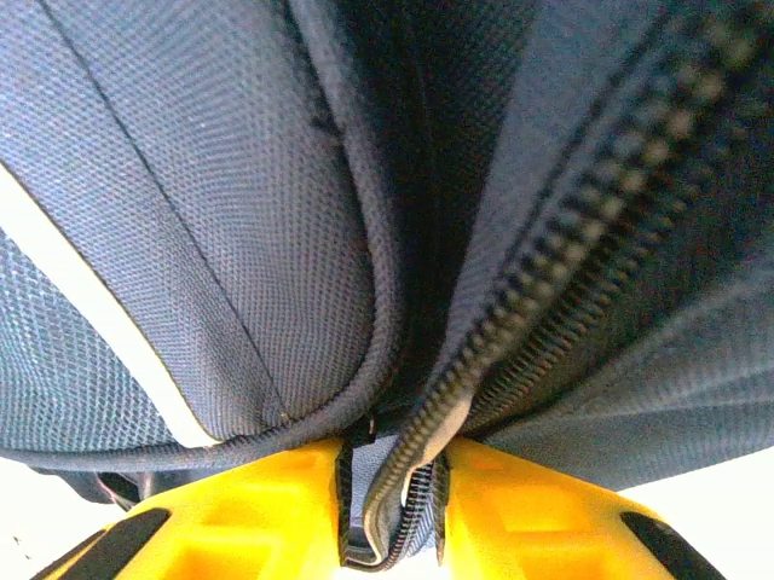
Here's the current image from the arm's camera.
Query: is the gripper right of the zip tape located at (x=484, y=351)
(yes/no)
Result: No.
